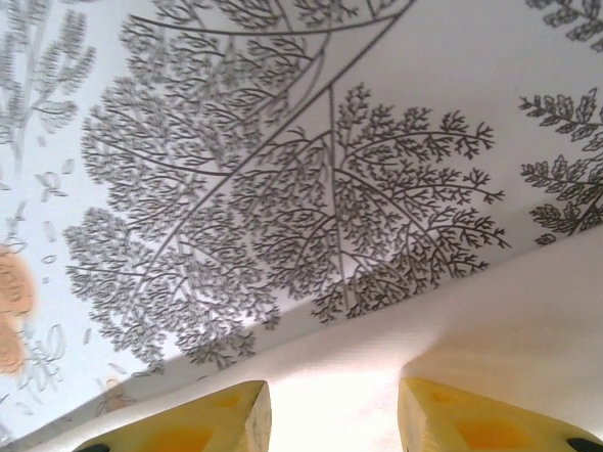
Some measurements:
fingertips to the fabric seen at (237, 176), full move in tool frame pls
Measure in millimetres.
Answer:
That's 24 mm left, 45 mm up and 28 mm forward.
